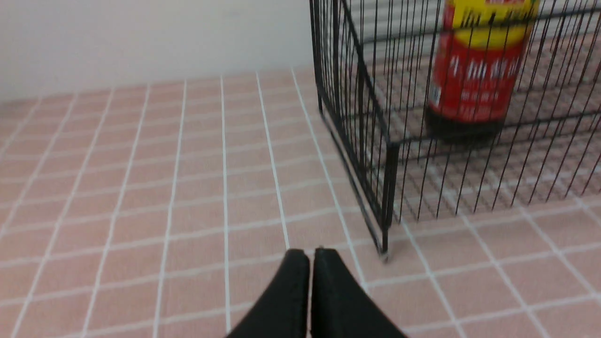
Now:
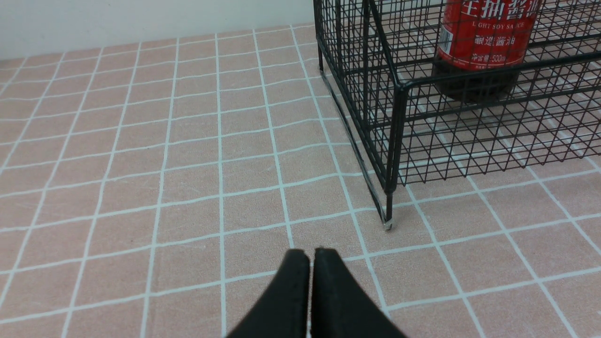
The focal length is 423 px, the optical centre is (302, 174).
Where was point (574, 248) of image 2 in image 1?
[560, 278]
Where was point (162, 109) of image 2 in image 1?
[170, 147]
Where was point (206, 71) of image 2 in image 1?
[212, 111]
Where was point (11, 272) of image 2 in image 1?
[26, 301]
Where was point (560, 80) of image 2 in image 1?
[543, 124]
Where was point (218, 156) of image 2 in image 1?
[223, 191]
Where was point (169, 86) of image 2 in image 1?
[177, 126]
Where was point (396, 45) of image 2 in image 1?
[390, 90]
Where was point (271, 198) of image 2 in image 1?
[273, 231]
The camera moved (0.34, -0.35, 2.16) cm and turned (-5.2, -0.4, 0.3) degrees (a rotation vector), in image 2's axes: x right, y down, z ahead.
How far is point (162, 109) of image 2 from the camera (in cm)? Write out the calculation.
Same point in image 1: (170, 147)
Lens distortion: small
With the camera's turn undone = (170, 147) rotated by (5.2, 0.4, -0.3) degrees = (172, 109)
Shift in x = 172 - 162 = 10 px
Pixels from centre = 172 - 302 = -130 px
Depth = (focal length * move right - pixels from centre * move ahead) / shift = (423 * 0.34 - (-130) * 2.16) / 10 = (143.82 - (-280.8)) / 10 = 424.62 / 10 = 42.5 cm
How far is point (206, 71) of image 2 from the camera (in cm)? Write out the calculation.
Same point in image 1: (212, 111)
Lens distortion: small
With the camera's turn undone = (212, 111) rotated by (5.2, 0.4, -0.3) degrees = (213, 72)
Shift in x = 213 - 206 = 7 px, too small to triangulate
Depth by eye ≈ 48.5 cm
